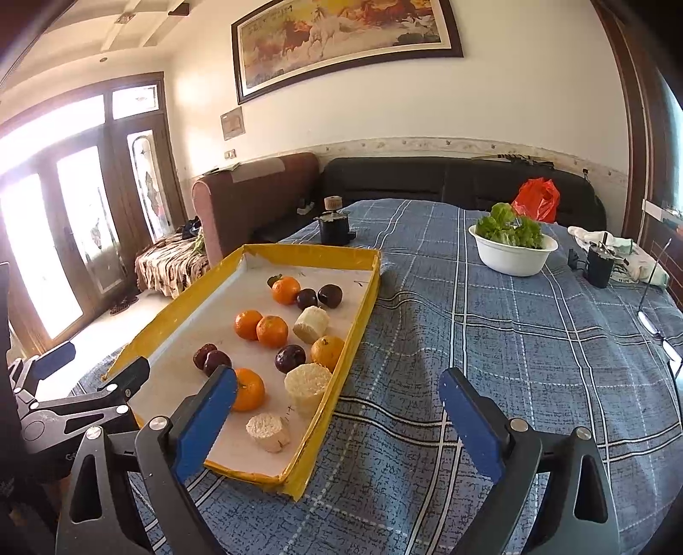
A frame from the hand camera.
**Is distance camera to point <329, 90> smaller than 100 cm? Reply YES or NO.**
NO.

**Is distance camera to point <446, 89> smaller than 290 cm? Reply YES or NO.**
YES.

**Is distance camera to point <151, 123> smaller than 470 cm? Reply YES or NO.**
YES.

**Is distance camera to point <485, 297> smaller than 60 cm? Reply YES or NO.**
YES.

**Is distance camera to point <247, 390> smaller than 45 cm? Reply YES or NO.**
YES.

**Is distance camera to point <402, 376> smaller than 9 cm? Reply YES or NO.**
NO.

